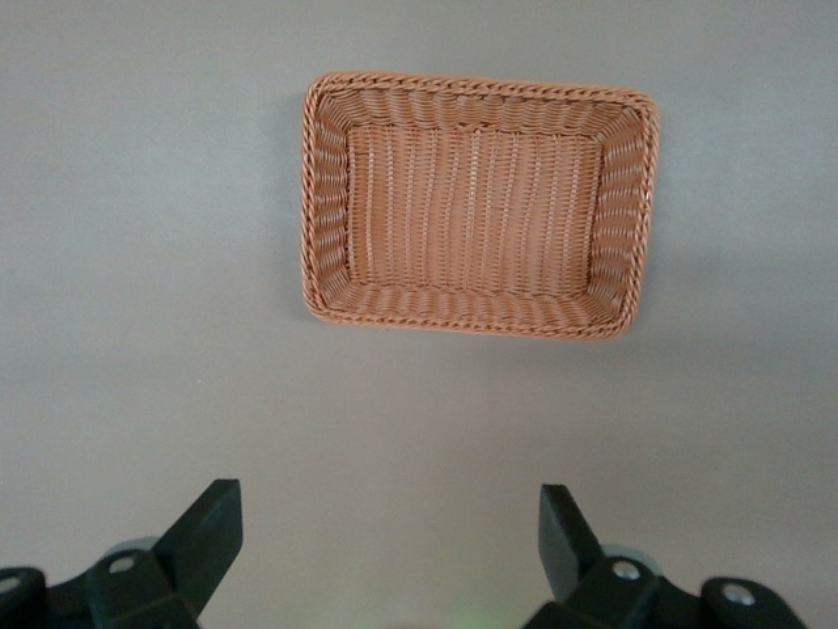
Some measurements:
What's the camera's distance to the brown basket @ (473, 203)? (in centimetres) around 55.5 centimetres
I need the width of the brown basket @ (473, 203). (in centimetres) around 24.4 centimetres
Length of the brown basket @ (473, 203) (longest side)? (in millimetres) around 343 millimetres
